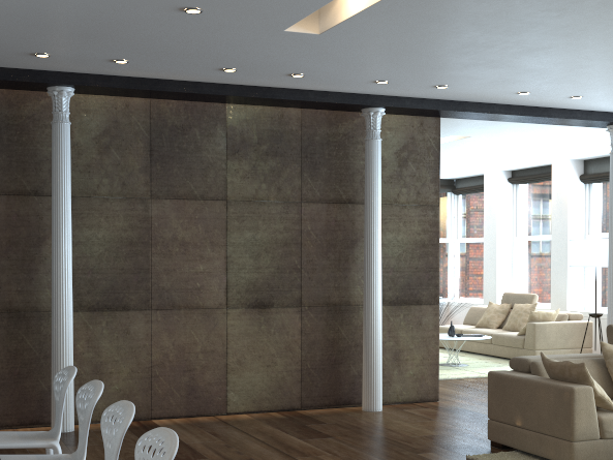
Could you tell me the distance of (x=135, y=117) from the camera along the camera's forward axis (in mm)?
8205

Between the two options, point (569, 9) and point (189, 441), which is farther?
point (189, 441)

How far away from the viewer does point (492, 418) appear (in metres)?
7.08

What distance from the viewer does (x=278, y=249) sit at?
871 centimetres

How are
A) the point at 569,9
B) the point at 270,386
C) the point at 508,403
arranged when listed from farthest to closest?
1. the point at 270,386
2. the point at 508,403
3. the point at 569,9

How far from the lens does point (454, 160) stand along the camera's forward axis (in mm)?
14460

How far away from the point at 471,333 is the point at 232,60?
8.03m

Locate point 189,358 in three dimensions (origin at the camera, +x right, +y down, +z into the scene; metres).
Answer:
(-1.07, 1.18, 8.33)

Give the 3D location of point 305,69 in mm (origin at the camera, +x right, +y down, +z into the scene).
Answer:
(-12, -1296, 7541)

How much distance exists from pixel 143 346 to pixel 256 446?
1.67 metres

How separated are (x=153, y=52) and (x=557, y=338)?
801cm

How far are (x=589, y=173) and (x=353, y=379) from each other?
6997 millimetres

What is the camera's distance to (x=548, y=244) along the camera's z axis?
15248mm

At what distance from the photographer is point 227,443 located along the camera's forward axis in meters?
7.13

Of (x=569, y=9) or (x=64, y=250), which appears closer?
(x=569, y=9)

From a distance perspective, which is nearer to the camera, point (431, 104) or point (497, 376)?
point (497, 376)

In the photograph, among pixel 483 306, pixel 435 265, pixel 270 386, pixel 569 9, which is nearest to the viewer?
pixel 569 9

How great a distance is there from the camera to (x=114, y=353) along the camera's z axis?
8.06 m

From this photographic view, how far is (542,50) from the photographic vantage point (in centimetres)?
691

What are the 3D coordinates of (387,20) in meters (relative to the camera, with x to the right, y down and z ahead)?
(0.52, -1.35, 6.02)

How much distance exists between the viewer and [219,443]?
7126mm

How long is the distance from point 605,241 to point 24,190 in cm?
761

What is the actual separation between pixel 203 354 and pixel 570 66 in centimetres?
401
